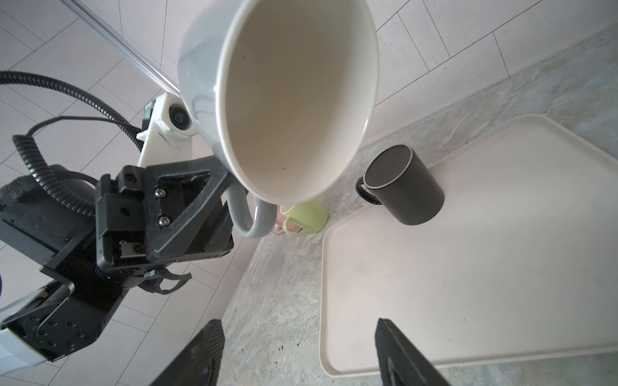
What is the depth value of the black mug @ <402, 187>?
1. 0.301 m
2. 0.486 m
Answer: 1. 0.301 m
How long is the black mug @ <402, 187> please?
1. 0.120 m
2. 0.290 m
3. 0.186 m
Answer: 1. 0.120 m
